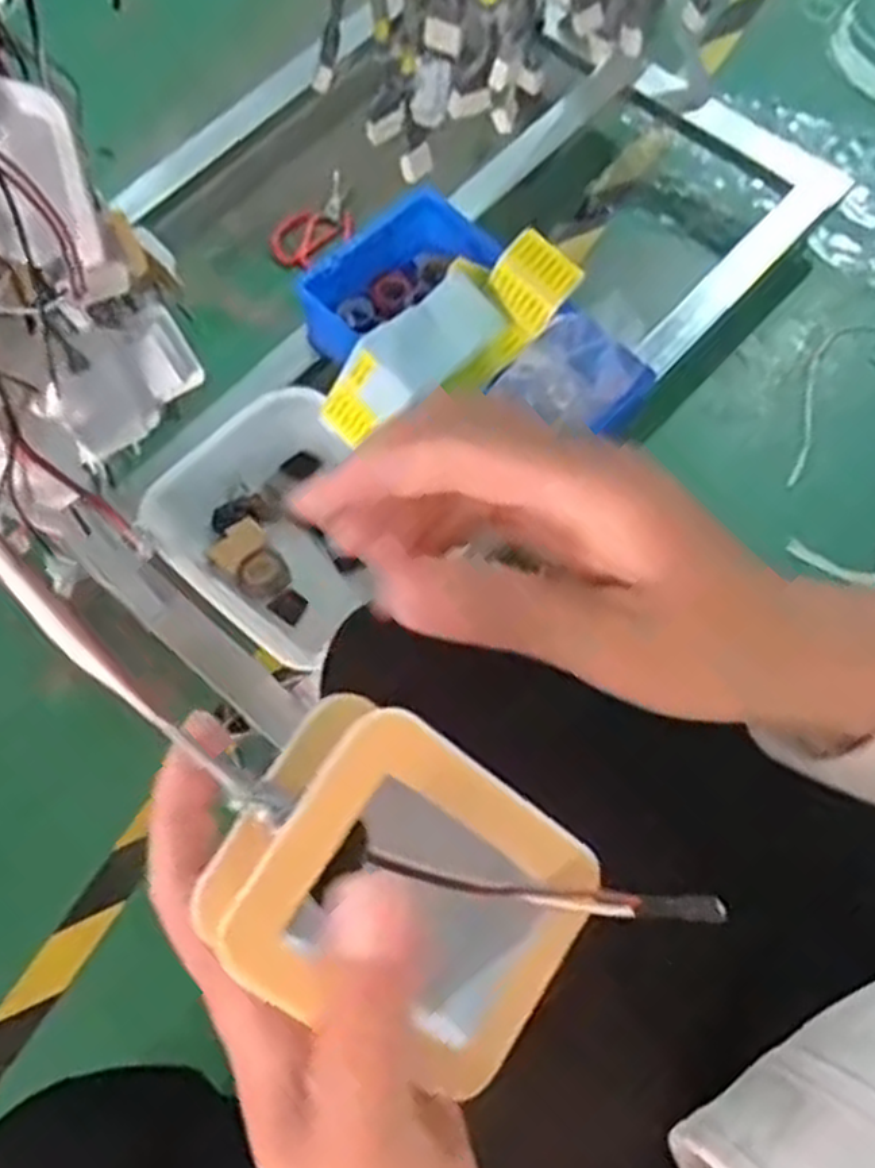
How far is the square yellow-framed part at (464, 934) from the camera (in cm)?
23.6
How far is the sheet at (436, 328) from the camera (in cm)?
108.7
